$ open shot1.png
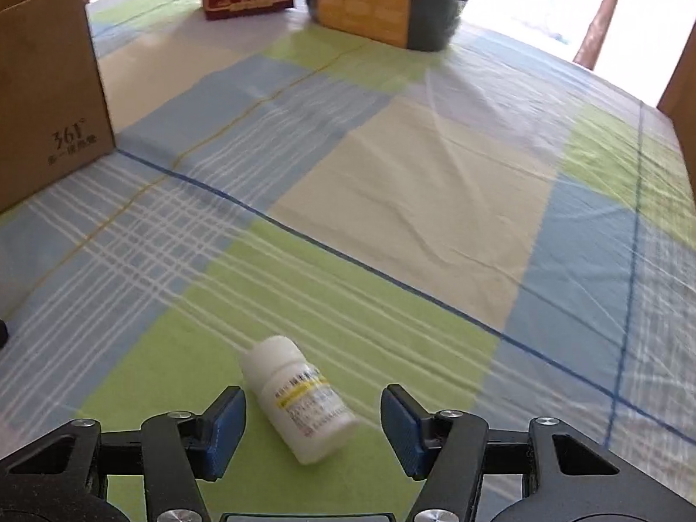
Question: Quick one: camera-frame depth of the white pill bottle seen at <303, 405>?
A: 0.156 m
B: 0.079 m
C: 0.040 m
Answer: A

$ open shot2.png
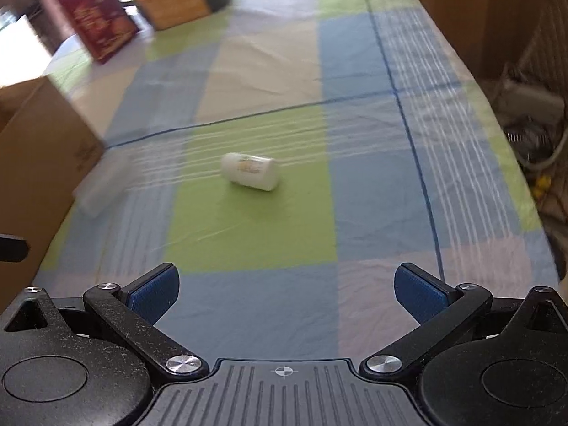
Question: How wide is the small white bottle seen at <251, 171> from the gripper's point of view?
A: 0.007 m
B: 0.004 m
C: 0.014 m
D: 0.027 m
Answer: D

